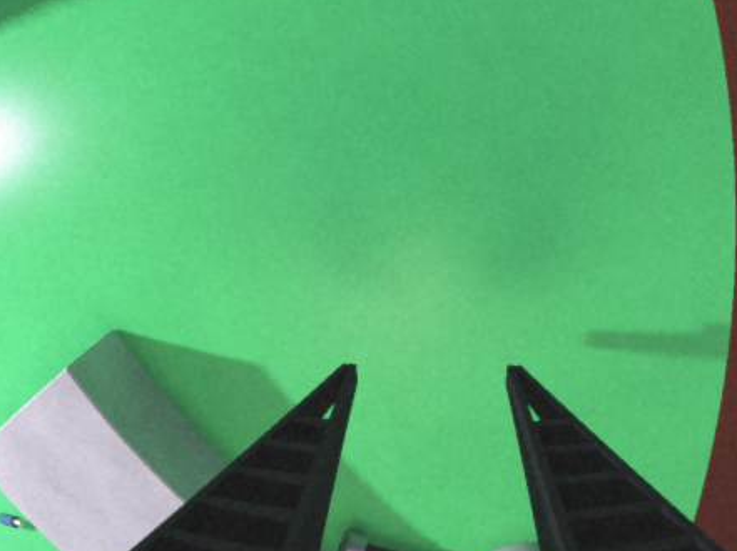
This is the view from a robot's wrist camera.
Relative to the gripper, where exactly is the bolt: left/right, above/below, ahead/behind?
a. left: 1.2 in, up: 4.0 in, forward: 0.7 in
b. right: 1.2 in, up: 4.0 in, forward: 0.7 in
c. right: 1.2 in, down: 4.0 in, forward: 0.7 in
d. left: 1.2 in, down: 4.0 in, forward: 0.7 in

d

Whether the plug is to the gripper's right.
a. No
b. Yes

a

Depth to the box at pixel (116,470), please.
a. 2.2 in
b. 4.6 in

b

I need to center on the box. Shift left or right?
a. right
b. left

b

Tell me which way, left or right, the TCP should go for the spot at pixel (386,269).
a. left
b. right

a

Please state the horizontal and vertical adjustment that aligns the gripper's axis with the spot at pixel (495,37).
a. right: 0.7 in, up: 3.2 in
b. right: 0.7 in, down: 3.2 in

a

